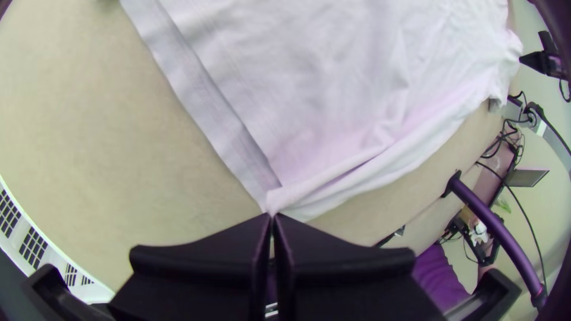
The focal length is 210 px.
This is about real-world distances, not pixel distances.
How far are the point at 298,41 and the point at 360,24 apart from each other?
0.160 feet

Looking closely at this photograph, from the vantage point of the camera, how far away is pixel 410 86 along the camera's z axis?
14.2 cm

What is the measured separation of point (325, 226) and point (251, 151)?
127mm

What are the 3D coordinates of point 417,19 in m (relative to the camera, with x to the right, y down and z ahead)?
(0.126, -0.125, 0.107)

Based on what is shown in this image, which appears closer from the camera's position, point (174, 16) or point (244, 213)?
point (174, 16)

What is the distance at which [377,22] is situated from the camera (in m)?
0.107

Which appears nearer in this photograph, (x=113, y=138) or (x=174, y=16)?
(x=174, y=16)

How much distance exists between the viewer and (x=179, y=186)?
142 millimetres

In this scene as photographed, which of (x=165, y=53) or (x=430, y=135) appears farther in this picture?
(x=430, y=135)

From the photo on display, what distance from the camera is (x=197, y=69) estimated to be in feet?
0.340

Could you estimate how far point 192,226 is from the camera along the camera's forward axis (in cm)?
16.6

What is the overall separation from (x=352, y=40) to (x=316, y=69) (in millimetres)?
35

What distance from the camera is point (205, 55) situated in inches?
3.93

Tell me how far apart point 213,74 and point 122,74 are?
0.058 metres

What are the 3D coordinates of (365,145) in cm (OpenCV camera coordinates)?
(7.7, -1.5, 15.5)

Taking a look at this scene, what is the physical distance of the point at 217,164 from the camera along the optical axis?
140mm

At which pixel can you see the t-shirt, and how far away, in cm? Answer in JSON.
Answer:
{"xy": [333, 89], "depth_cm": 12.9}

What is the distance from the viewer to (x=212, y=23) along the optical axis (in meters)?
0.091
